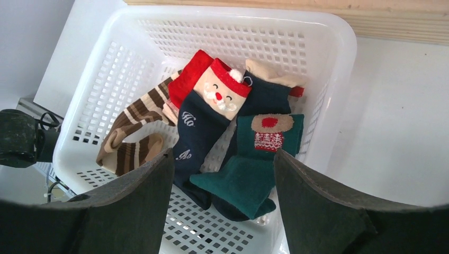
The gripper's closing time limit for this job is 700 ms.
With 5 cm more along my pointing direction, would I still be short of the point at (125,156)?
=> Yes
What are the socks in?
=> The socks are in a white plastic basket with holes in its sides.
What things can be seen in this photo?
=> There is a white plastic basket, several colourful socks, a white surface, a strip of wood and dark gripper parts.
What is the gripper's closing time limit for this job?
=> The closing time limit is 700 ms.
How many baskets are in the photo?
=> There is one basket.
